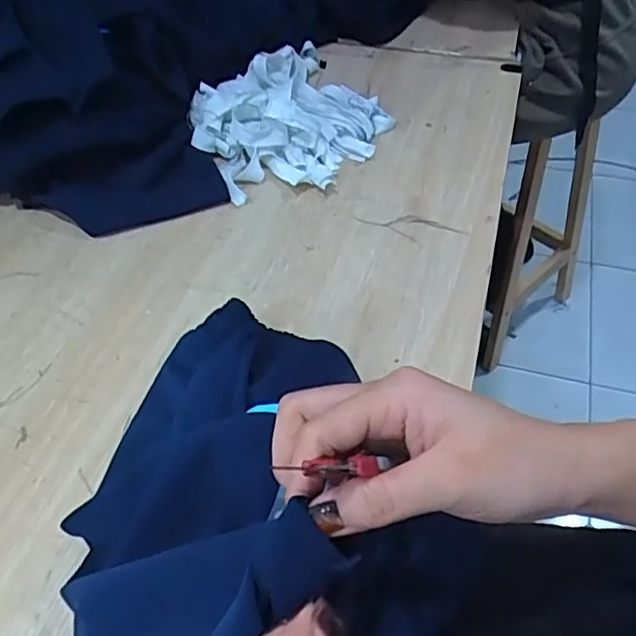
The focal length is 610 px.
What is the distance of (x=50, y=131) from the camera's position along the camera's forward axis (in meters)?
0.56

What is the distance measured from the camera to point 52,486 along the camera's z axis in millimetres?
417

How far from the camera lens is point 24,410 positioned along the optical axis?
45.6cm

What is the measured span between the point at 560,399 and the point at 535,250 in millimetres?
454

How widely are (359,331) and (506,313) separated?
91.4 cm

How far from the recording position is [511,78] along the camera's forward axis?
73.4 centimetres

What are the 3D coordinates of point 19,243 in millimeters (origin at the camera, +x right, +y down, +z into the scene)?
(-279, -70, 569)

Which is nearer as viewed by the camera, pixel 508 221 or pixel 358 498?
pixel 358 498

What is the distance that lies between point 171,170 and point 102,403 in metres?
0.25

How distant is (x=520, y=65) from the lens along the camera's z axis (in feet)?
2.46

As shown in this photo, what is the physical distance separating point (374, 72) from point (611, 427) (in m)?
0.58

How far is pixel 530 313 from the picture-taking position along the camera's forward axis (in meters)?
1.51

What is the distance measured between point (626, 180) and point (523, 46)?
3.853 feet

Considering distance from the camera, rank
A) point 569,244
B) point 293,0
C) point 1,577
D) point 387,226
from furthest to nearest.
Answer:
point 569,244 > point 293,0 > point 387,226 > point 1,577

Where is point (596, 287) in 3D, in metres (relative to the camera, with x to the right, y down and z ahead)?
(0.696, -0.076, 1.524)

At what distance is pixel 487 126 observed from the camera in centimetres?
67.1

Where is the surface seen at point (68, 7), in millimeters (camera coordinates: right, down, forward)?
(-228, -284, 556)

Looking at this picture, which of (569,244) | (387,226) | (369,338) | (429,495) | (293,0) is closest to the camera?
(429,495)

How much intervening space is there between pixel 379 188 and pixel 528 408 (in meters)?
0.94

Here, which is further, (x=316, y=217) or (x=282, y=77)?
(x=282, y=77)

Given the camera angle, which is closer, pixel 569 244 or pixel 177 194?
pixel 177 194

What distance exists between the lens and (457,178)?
61.6cm

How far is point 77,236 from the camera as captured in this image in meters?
0.57
